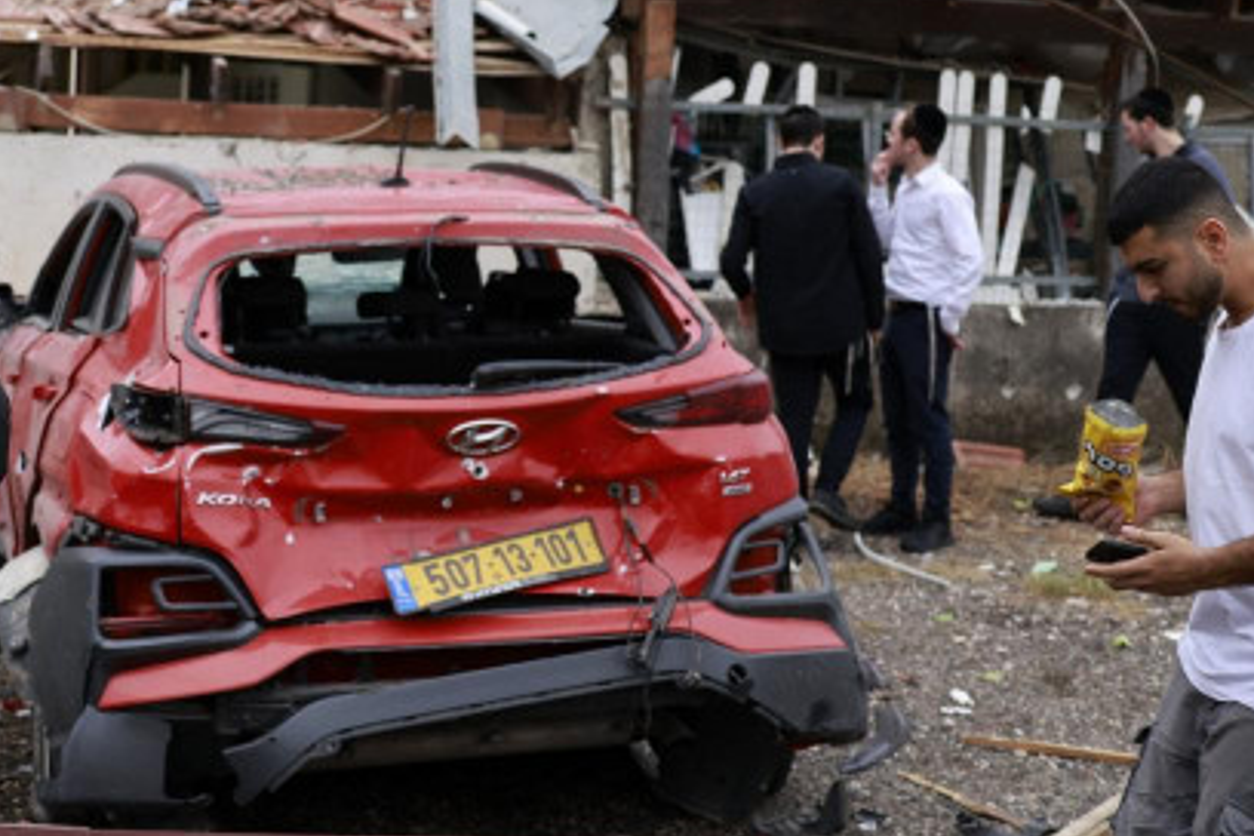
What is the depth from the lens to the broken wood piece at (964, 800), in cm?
540.6
